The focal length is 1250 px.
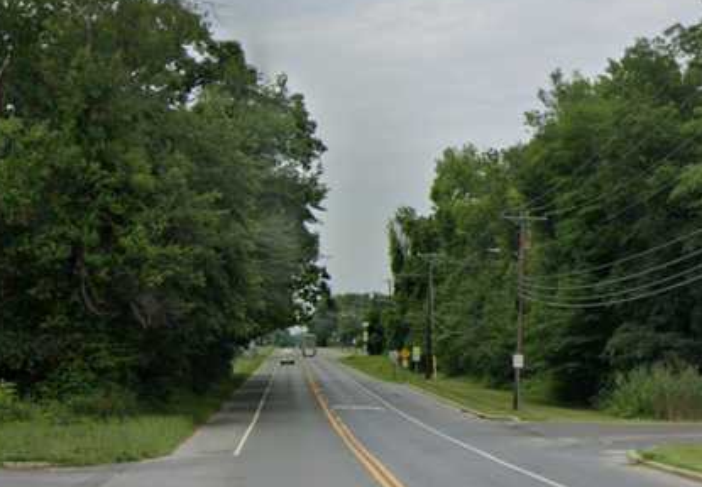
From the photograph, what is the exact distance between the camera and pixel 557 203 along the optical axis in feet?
252

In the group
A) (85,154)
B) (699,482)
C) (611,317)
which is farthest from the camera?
(611,317)

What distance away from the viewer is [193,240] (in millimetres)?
43561

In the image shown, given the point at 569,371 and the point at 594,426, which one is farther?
the point at 569,371

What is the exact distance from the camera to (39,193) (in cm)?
4214

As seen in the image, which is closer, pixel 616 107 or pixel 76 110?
pixel 76 110

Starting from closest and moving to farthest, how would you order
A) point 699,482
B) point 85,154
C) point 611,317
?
point 699,482, point 85,154, point 611,317

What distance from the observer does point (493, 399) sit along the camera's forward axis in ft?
231

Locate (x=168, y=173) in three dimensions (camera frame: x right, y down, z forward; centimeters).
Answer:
(-627, -241, 4293)

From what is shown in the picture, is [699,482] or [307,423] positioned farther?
[307,423]

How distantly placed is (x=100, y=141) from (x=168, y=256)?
4.96 metres

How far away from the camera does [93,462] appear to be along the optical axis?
28710mm

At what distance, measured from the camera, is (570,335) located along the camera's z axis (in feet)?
243

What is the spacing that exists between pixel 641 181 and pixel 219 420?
32179 millimetres

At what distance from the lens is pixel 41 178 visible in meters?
42.0

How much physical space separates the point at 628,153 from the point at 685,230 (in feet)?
18.2

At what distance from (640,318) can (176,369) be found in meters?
31.0

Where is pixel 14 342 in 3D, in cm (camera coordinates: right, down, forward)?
(-1177, 346, 4365)

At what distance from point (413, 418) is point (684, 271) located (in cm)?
2308

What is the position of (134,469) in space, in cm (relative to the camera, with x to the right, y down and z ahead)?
(-471, 491, 2713)

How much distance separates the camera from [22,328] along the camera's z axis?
44.5 m

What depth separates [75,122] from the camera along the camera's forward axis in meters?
42.7

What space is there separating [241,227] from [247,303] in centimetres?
295
